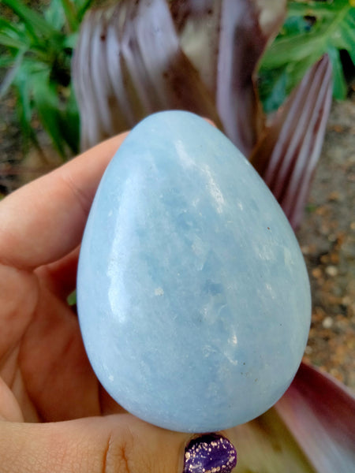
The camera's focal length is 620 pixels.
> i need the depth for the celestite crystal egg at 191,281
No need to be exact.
~5 inches
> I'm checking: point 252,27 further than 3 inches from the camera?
Yes
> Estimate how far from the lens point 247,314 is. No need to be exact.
~5 inches
